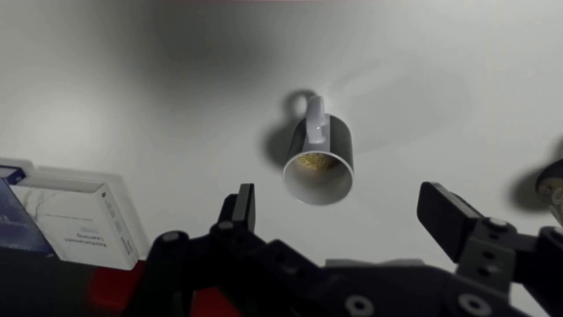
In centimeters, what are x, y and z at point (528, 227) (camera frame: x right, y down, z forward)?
(39.7, 11.0, 47.6)

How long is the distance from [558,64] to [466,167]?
15.9cm

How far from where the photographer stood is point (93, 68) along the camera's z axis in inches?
18.00

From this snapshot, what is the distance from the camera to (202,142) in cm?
49.8

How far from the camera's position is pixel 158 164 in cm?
54.5

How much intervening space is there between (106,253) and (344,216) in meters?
0.534

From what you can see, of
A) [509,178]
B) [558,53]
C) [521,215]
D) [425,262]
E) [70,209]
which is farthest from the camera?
[70,209]

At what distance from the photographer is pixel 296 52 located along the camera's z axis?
387 mm

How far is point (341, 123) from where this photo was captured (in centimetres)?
41.7

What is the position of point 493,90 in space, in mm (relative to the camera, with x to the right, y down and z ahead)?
(264, -83, 368)

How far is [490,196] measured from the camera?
1.492 feet

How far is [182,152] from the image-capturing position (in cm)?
51.8

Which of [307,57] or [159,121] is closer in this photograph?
[307,57]

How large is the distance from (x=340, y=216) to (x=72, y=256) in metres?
0.627

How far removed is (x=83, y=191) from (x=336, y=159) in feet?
1.592

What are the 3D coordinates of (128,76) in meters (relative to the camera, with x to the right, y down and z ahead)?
(-0.223, -0.123, 0.453)

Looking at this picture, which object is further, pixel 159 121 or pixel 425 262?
pixel 425 262

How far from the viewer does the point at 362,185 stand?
486mm

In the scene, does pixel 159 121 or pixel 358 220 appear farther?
pixel 358 220

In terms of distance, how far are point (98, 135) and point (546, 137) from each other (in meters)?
0.677

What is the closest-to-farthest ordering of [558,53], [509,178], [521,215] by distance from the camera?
1. [558,53]
2. [509,178]
3. [521,215]

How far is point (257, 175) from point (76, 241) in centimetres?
46.7

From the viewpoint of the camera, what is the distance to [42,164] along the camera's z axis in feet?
1.980
